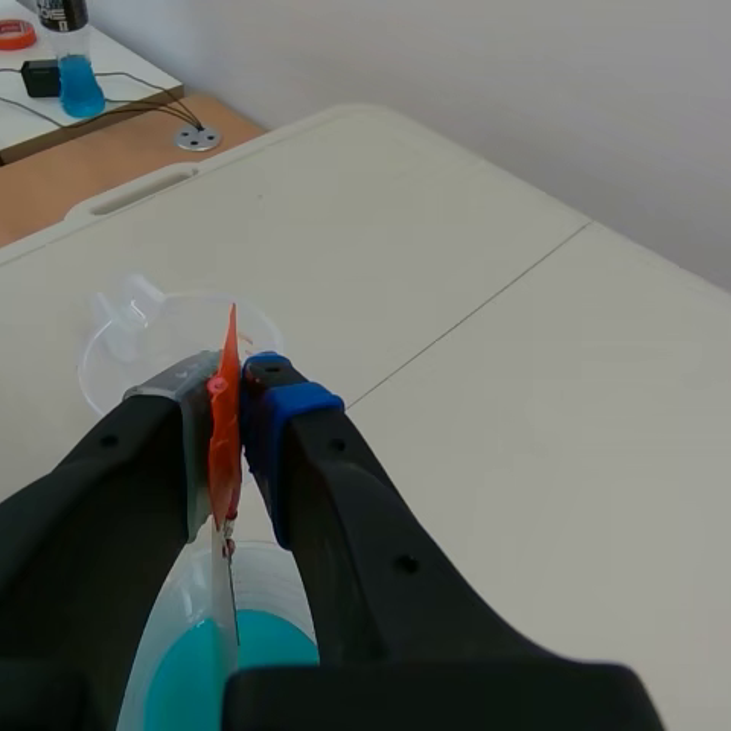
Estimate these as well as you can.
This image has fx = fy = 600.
is the blue solution at [81, 95] over 10cm wide
no
